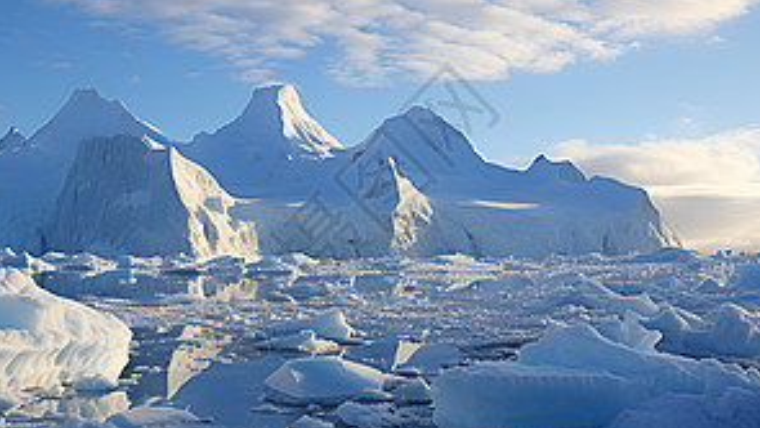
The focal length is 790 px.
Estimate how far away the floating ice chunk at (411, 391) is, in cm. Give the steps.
Edges: (392, 392), (430, 391)
True size ~ 34.8 cm
Apparent size = sqrt((430 - 392)**2 + (392 - 391)**2) = 38 px
Depth = focal length * true size / apparent size = 790 * 34.8 / 38 = 723.5 cm
